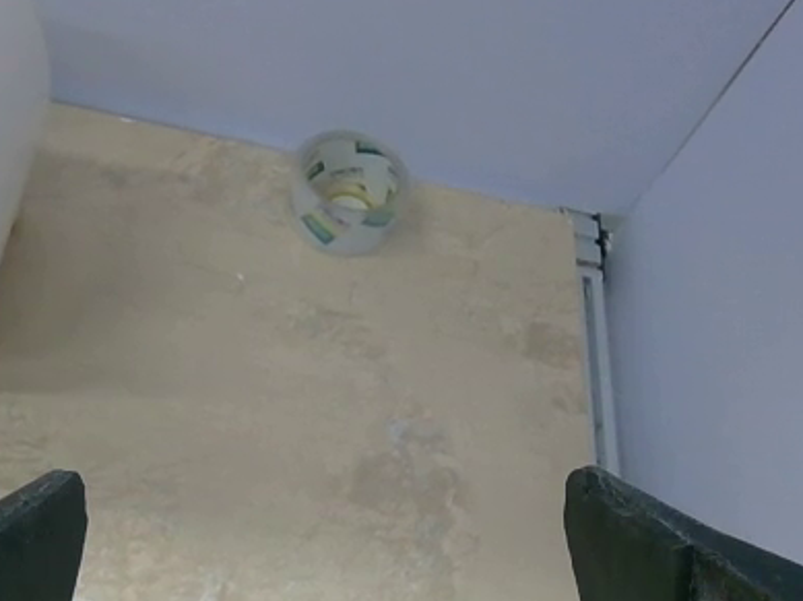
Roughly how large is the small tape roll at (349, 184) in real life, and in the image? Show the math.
Actual size: about 8.9 cm
Opposite edges: (293, 185), (402, 201)
Apparent size = sqrt((402 - 293)^2 + (201 - 185)^2) = 110 px
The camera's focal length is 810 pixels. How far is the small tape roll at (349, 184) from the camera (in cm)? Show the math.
Depth = focal length * actual size / apparent size = 810 * 8.9 / 110 = 65.5 cm
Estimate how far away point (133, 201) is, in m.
0.654
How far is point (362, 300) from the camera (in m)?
0.650
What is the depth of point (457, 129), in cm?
69.0
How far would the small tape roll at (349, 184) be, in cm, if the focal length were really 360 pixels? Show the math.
Depth = focal length * actual size / apparent size = 360 * 8.9 / 110 = 29.1 cm
